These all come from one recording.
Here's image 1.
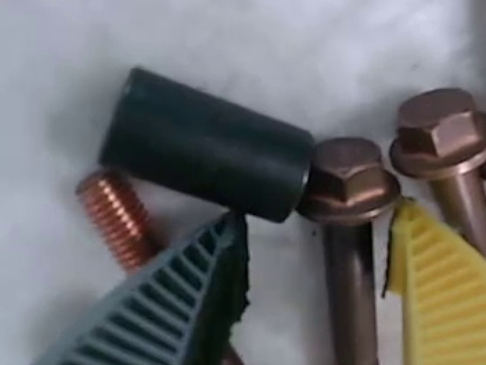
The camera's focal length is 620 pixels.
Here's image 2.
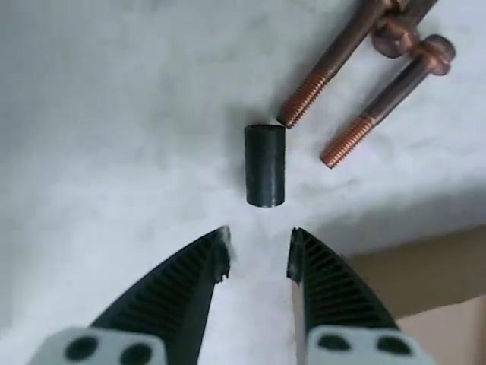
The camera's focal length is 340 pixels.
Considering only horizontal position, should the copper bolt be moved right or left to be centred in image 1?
Left
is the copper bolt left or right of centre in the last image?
Right
